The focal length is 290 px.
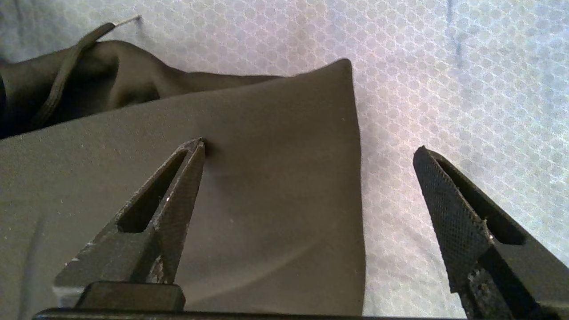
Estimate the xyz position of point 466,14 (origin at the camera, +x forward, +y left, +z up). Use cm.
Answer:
(17.1, -11.0, 8.9)

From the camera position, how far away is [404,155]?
0.172m

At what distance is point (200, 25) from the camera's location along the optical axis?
175 millimetres

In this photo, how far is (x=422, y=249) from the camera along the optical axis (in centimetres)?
17.4

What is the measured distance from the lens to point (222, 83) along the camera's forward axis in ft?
0.523

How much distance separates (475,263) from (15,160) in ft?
0.597

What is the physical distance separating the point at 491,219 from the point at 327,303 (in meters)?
0.083

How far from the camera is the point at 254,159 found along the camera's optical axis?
12.4 centimetres

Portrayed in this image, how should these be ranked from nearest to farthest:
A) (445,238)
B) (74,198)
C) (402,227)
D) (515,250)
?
(515,250)
(445,238)
(74,198)
(402,227)

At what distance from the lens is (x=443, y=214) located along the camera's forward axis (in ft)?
0.318

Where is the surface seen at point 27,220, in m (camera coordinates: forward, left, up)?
(0.133, 0.122, -0.028)

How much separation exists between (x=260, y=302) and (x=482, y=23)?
0.204 metres

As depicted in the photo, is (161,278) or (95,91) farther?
(95,91)

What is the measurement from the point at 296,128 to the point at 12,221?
142 mm

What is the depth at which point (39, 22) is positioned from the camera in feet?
0.581

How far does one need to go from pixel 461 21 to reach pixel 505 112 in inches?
2.41

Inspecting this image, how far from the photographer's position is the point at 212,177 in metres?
0.127

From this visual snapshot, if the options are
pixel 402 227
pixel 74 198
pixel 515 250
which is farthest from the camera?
pixel 402 227

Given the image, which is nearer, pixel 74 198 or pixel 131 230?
pixel 131 230

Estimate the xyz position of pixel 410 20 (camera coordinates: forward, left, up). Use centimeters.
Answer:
(17.2, -7.6, 8.5)

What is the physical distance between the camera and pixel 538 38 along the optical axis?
170 mm

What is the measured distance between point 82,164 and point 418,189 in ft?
0.588
